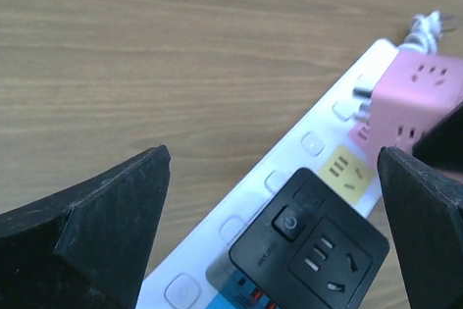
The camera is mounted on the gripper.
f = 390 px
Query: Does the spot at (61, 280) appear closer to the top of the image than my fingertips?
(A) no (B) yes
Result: (A)
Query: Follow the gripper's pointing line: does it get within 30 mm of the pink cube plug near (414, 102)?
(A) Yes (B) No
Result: (B)
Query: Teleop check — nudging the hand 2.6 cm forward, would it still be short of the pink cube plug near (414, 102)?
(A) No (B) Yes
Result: (B)
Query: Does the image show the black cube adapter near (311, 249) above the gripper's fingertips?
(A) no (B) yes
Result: (A)
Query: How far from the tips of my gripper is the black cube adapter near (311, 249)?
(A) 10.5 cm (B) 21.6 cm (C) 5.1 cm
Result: (C)
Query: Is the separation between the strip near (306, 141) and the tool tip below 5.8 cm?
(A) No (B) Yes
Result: (A)
